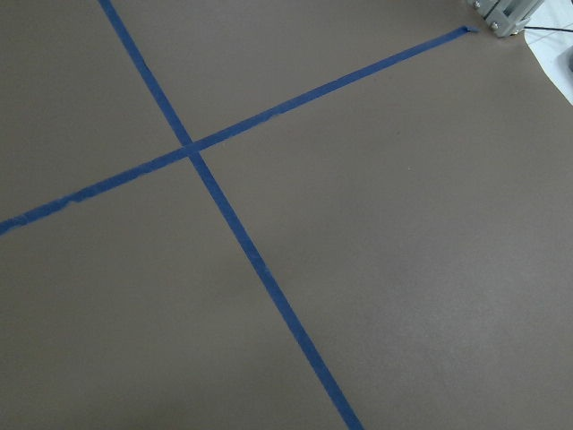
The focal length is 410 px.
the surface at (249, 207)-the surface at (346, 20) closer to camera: The surface at (249, 207)
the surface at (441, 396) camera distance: 32.3 cm
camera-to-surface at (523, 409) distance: 33.1 cm
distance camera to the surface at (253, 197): 35.2 cm
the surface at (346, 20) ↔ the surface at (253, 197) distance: 23.3 cm
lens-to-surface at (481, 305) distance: 35.6 cm
